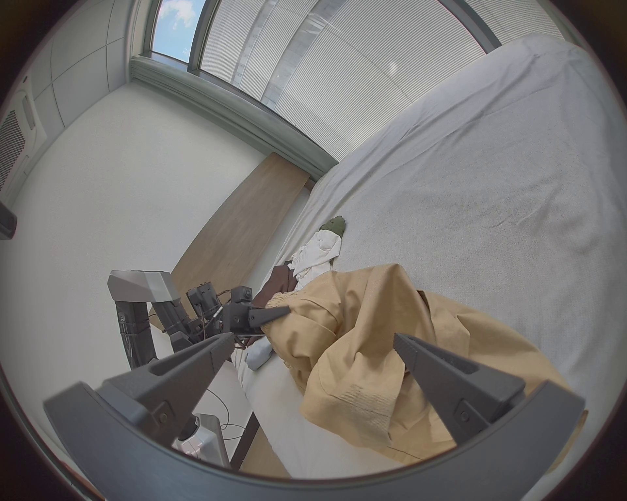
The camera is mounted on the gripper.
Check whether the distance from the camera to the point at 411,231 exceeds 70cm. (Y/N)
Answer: N
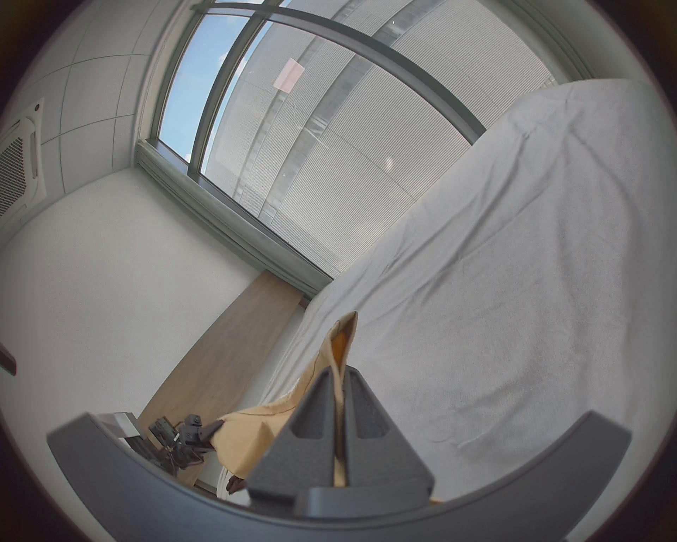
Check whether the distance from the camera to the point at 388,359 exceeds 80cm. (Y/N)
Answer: N
